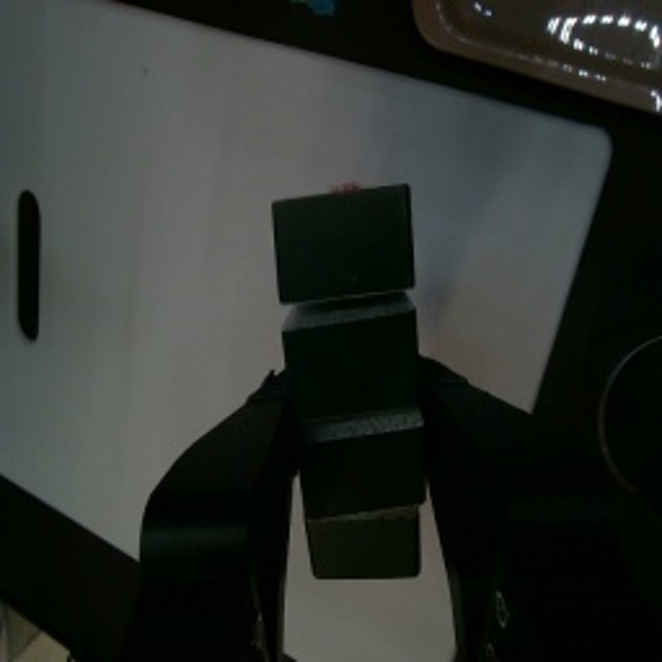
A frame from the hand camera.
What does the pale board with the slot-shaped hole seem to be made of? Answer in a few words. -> Smooth plastic
Pick the nearer of point (x=81, y=319) and point (x=171, y=151). -> point (x=171, y=151)
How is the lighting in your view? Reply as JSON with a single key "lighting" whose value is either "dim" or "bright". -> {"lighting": "dim"}
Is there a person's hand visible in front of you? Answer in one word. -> No
